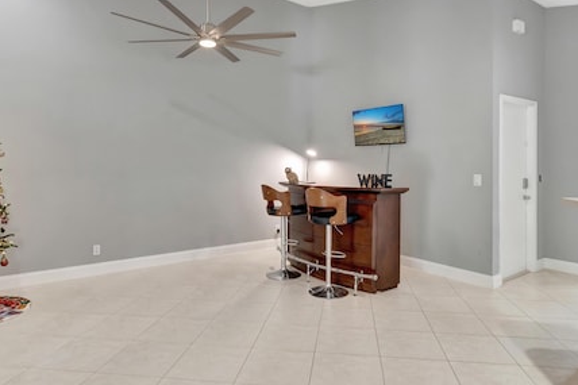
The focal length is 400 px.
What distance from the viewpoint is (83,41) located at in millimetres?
4802

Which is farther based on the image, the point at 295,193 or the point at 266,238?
the point at 266,238

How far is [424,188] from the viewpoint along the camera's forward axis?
17.2 ft

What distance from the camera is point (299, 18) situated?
6.43m

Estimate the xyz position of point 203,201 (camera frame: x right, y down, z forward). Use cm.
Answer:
(-123, 12, 583)

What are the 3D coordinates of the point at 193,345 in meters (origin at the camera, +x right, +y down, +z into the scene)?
(-0.73, 1.16, 3.21)

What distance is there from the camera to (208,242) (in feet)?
19.4

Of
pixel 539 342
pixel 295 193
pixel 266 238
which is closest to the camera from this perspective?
pixel 539 342

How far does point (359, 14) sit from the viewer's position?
582 cm

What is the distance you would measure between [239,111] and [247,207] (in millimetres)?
1480

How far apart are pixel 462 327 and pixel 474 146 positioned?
2.25 m

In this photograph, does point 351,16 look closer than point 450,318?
No

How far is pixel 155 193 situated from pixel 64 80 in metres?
1.74

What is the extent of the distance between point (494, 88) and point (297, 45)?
319cm

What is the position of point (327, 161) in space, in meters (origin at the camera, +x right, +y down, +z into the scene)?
(0.62, -0.51, 6.41)

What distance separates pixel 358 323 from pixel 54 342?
246 centimetres

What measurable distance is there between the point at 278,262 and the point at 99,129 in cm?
291

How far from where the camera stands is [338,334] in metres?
3.40

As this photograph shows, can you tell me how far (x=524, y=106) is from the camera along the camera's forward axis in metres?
5.12

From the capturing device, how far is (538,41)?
5.16m

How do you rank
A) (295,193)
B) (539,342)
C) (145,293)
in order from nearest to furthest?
(539,342) → (145,293) → (295,193)

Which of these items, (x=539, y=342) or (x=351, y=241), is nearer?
(x=539, y=342)

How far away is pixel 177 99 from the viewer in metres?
5.54
